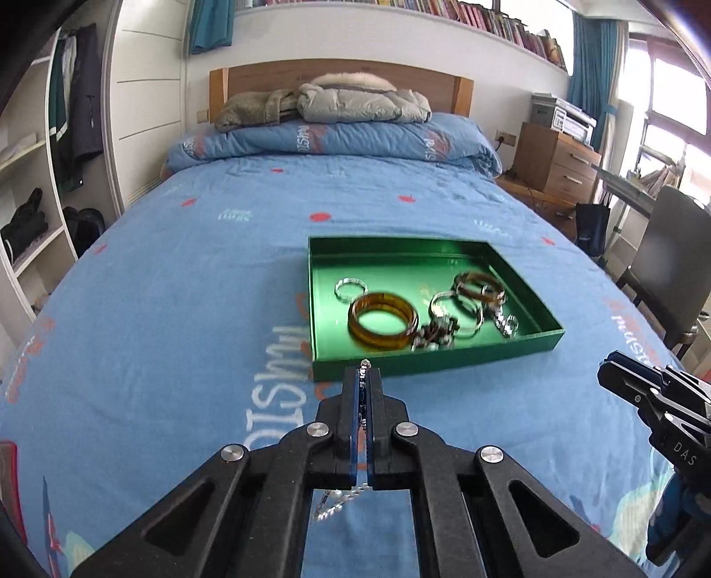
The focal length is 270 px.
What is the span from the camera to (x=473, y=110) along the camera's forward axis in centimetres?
131.6

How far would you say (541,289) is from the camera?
0.40 meters

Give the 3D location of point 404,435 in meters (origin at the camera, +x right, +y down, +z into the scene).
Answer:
(0.013, 0.040, 0.075)

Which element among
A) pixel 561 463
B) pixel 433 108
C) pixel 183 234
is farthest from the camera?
pixel 433 108

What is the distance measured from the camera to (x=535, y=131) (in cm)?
125.1

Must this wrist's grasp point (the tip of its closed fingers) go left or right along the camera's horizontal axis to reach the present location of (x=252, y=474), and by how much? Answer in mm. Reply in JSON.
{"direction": "left", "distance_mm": 31}

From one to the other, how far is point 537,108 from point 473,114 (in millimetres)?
487

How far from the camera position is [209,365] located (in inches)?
9.36

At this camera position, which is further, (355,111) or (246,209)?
(355,111)

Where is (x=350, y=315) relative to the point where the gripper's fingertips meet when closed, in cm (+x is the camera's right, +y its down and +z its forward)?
(-1.1, -2.2, 15.8)

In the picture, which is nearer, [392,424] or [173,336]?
[392,424]

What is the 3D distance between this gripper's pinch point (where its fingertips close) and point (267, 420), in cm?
12.4

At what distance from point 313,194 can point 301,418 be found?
0.54m

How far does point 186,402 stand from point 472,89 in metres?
1.87

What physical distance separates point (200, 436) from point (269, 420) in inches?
2.59

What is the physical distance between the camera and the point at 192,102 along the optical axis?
1123mm

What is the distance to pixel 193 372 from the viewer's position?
0.23 metres

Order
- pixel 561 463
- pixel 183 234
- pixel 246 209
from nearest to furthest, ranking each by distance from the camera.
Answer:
pixel 561 463 → pixel 183 234 → pixel 246 209

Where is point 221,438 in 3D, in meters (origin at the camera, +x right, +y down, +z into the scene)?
(-0.115, 0.112, 0.185)

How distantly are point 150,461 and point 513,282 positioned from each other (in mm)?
494

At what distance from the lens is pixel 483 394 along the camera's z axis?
0.24 metres

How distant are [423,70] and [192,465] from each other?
1815 millimetres

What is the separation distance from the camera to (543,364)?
0.885 feet

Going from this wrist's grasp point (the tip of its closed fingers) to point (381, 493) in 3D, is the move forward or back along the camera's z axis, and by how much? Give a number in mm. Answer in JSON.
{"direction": "forward", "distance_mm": 38}

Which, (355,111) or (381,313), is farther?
(355,111)

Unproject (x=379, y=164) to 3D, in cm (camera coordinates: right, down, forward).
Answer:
(6.8, -51.4, 92.2)

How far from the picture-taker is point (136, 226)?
1.583 feet
